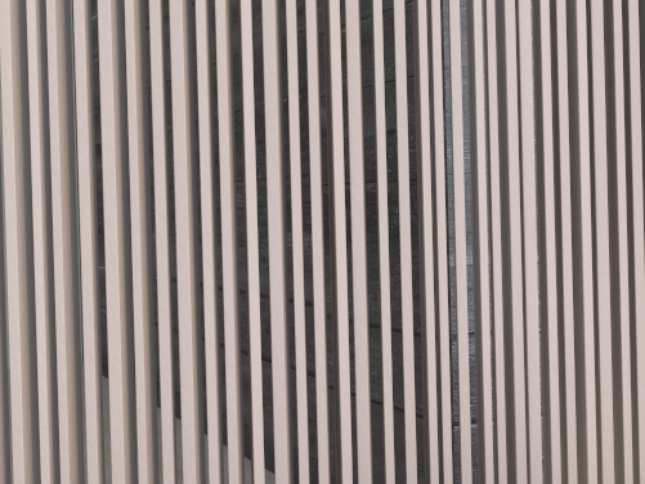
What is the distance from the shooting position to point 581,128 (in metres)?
1.60

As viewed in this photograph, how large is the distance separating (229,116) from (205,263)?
7.2 inches

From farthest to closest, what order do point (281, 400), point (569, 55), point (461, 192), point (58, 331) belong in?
point (569, 55), point (461, 192), point (281, 400), point (58, 331)

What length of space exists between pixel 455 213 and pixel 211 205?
0.34 metres

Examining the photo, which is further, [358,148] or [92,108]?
[358,148]

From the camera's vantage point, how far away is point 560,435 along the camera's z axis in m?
1.66

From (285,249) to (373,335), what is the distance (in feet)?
3.19

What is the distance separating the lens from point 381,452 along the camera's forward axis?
2.39 metres

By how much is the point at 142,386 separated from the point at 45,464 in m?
0.14

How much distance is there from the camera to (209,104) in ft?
4.53

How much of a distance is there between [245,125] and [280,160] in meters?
0.06

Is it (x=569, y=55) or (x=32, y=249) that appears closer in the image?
(x=32, y=249)

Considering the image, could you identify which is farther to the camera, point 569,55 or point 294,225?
point 569,55

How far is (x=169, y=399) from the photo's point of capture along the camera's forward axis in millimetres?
1359

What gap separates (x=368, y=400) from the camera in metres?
1.48

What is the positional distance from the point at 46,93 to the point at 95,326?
0.28 m

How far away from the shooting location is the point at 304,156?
267cm

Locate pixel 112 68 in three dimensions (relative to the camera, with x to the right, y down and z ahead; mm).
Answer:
(-245, -203, 1317)

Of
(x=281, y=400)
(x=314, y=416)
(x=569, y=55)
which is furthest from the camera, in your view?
(x=314, y=416)

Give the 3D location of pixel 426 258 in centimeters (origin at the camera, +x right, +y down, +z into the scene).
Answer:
(13, 2, 150)

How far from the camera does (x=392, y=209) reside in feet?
7.55

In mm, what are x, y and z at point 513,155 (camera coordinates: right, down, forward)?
(253, -117, 1555)

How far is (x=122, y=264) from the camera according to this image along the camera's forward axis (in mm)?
1347
